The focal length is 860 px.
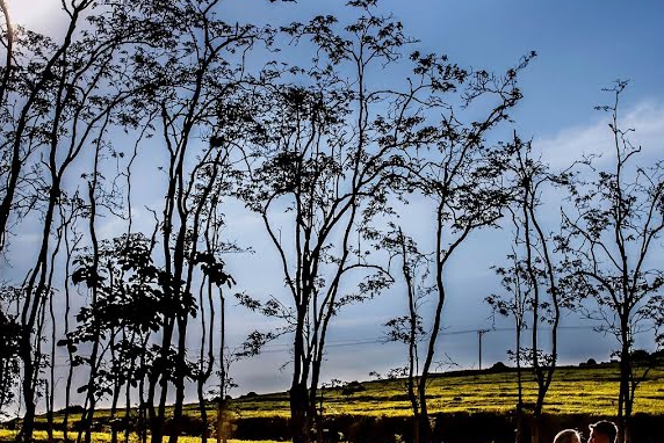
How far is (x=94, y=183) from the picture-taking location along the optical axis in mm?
41561

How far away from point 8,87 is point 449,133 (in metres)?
18.1

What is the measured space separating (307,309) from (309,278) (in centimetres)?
127

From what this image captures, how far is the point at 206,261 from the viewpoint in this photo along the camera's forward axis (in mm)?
12755

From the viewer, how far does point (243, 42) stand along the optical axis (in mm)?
29195

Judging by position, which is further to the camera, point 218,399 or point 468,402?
point 468,402

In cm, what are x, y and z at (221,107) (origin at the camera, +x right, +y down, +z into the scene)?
(-411, -423, 3165)

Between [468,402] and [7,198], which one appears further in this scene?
[468,402]

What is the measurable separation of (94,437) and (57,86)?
5600 cm

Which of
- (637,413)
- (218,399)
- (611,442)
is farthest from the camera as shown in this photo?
(637,413)

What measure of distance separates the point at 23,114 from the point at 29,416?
17.9 metres

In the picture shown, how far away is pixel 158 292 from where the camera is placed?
41.4 feet

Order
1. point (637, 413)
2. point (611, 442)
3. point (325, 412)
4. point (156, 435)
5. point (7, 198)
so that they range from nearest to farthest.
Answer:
point (611, 442), point (7, 198), point (156, 435), point (637, 413), point (325, 412)

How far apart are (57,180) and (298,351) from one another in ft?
35.6

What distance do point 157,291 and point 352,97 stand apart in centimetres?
2371

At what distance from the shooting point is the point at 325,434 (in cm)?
7319

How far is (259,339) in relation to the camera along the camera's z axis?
42.2m

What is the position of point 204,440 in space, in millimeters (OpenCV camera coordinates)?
(-5810, 9996, 38957)

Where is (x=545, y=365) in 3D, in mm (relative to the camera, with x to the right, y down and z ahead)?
(10197, 6926, 41083)

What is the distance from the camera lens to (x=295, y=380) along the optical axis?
3213 centimetres

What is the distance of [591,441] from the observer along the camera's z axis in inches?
432

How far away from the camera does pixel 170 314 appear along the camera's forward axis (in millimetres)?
12439

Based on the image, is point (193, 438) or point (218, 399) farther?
point (193, 438)
